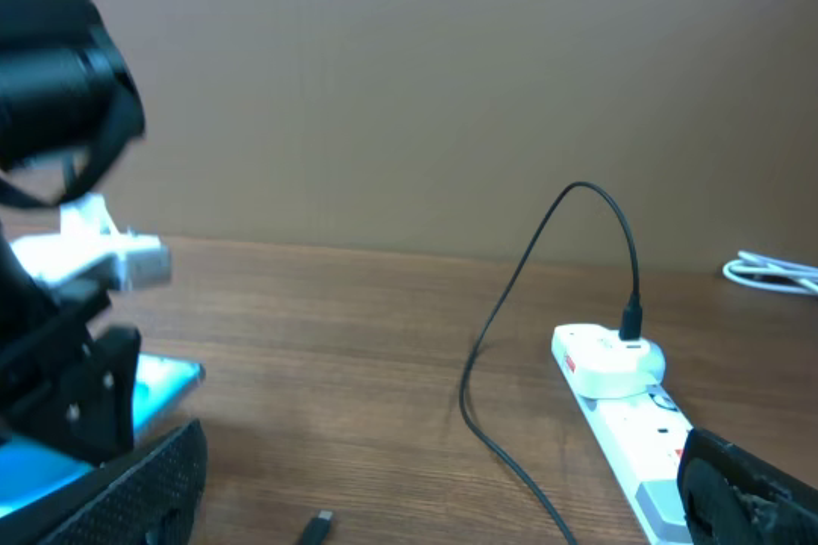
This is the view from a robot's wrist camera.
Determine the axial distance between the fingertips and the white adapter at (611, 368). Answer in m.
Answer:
about 0.222 meters
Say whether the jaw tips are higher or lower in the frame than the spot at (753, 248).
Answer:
lower
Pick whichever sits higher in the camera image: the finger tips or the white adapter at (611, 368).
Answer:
the white adapter at (611, 368)
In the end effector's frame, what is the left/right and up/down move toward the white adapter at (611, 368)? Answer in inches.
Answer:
right: 4.7 inches and down: 5.5 inches
